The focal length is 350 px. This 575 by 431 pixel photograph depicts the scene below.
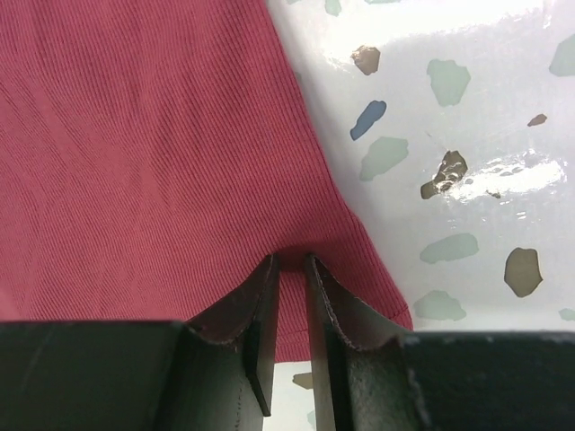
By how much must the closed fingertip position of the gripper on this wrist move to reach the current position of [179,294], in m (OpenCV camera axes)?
(-0.055, 0.018, 0.023)

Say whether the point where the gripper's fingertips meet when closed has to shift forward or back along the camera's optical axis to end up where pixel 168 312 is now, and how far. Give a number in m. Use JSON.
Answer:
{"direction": "forward", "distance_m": 0.029}

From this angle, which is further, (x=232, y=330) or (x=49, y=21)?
(x=49, y=21)

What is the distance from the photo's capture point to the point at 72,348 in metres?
0.032

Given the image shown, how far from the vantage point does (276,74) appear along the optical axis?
124 millimetres

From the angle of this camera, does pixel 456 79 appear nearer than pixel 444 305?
Yes

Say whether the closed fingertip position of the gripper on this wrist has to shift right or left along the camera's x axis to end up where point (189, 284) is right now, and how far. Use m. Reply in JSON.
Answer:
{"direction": "left", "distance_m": 0.049}

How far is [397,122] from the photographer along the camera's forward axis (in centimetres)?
12.3

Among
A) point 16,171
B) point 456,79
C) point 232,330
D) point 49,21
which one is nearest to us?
point 232,330

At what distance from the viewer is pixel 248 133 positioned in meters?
0.135

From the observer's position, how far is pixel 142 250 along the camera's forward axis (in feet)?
0.558

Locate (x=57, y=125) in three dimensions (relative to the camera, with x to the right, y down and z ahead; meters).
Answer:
(-0.105, -0.042, 0.154)

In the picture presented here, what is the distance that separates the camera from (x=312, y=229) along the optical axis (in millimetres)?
141

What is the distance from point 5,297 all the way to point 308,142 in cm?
19.8

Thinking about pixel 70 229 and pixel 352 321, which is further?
pixel 70 229

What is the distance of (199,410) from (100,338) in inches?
0.64

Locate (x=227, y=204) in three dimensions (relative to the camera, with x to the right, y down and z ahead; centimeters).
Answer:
(-2.8, -0.7, 14.7)

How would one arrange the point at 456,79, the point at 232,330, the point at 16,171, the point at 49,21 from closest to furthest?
the point at 232,330, the point at 456,79, the point at 49,21, the point at 16,171

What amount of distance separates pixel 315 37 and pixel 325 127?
0.030m

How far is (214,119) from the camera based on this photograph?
13.5cm

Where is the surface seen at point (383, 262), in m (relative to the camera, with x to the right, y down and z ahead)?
(0.036, 0.017, 0.143)

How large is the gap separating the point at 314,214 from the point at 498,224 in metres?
0.067

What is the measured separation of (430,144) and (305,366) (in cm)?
12.0

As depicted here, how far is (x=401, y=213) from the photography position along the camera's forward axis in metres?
0.134

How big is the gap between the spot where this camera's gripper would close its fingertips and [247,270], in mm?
22

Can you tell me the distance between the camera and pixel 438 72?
114 millimetres

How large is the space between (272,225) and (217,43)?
7.0 cm
